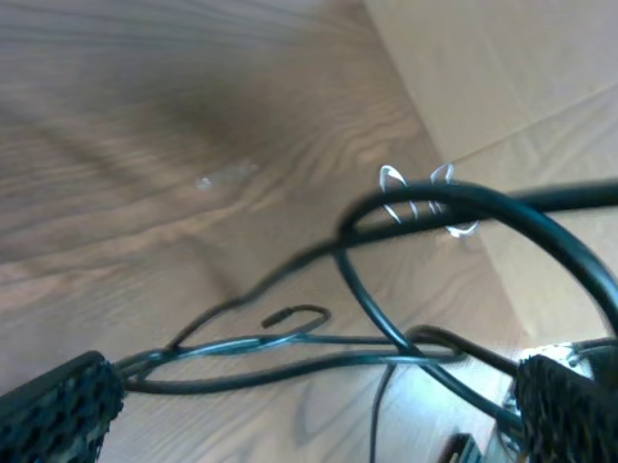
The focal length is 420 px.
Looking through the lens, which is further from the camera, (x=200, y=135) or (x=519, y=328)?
(x=519, y=328)

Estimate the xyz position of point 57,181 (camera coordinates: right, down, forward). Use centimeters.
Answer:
(-19.0, -3.7, 31.8)

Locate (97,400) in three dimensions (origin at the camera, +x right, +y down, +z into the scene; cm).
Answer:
(-4.3, 3.5, 8.6)

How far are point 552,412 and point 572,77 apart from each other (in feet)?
2.347

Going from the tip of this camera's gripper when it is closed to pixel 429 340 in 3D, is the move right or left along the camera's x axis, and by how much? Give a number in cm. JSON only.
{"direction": "right", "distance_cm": 16.6}

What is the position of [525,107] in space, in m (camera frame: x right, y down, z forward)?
(0.362, -0.207, 0.685)

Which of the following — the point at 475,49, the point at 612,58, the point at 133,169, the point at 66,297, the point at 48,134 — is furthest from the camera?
the point at 475,49

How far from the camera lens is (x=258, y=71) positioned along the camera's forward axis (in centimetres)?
52.1

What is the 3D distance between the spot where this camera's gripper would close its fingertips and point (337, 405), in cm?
36.7

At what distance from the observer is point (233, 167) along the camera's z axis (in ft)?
1.451

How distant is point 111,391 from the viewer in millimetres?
93

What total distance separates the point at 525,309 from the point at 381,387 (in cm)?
46.1

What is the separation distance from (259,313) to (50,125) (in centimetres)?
23.5

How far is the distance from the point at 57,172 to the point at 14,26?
12.8cm

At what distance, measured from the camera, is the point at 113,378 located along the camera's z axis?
9.3cm

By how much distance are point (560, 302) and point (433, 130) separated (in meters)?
0.397

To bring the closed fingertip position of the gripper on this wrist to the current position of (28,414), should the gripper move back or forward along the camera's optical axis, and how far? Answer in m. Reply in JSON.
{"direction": "back", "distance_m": 0.027}

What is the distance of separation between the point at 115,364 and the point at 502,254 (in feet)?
2.316

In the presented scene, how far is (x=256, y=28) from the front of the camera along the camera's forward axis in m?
0.547

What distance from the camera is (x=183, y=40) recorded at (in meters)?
0.454

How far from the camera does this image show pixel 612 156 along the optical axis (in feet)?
2.081

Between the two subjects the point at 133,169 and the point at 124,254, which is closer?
the point at 124,254

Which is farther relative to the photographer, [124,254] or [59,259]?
[124,254]

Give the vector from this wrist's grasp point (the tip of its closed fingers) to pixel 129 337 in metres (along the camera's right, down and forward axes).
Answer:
(-0.136, 0.046, 0.221)

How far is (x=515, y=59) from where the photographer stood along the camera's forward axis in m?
0.672

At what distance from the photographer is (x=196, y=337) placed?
1.158 ft

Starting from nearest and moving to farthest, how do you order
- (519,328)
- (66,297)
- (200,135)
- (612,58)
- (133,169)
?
1. (66,297)
2. (133,169)
3. (200,135)
4. (612,58)
5. (519,328)
